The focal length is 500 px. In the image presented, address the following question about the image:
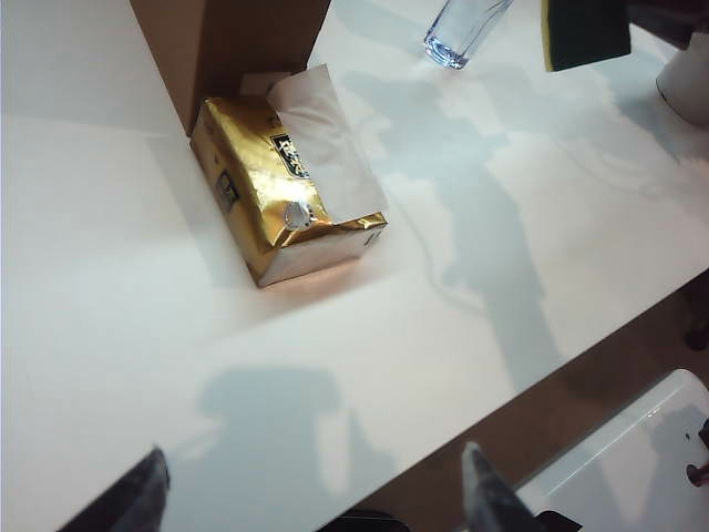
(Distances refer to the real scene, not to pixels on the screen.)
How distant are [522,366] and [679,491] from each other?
0.633ft

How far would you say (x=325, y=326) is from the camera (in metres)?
0.39

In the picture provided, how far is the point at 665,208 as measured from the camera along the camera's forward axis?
676mm

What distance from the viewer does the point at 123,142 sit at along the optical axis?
1.275 feet

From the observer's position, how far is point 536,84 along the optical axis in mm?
684

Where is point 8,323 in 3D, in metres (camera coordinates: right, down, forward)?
(-0.213, 0.033, 0.302)

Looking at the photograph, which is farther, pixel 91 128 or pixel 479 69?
pixel 479 69

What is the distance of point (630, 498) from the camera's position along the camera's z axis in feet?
1.45

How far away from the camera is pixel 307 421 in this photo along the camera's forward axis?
1.145 ft

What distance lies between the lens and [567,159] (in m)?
0.63

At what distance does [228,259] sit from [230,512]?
172mm

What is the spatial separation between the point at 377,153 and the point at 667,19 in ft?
0.88

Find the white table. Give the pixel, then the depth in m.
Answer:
[101,334], 0.321 m

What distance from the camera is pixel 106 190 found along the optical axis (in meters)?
0.37

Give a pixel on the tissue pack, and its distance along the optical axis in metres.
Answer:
(283,188), 0.354 metres

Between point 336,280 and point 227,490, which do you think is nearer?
point 227,490

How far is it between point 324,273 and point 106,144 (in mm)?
191

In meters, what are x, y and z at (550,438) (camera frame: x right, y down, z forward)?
(0.167, 0.153, 0.453)

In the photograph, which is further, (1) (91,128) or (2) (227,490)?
(1) (91,128)
